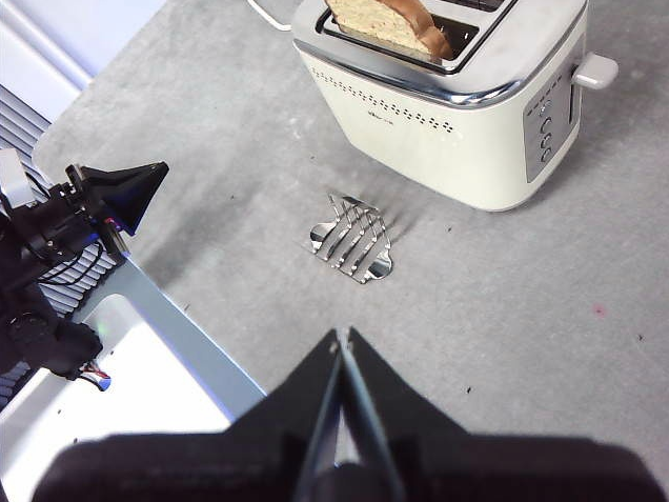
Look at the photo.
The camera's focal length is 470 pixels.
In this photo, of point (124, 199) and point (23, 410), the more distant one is point (23, 410).
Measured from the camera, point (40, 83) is 1323 millimetres away.
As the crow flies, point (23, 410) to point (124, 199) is 318 millimetres.
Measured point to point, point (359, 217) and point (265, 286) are 136 millimetres apart.
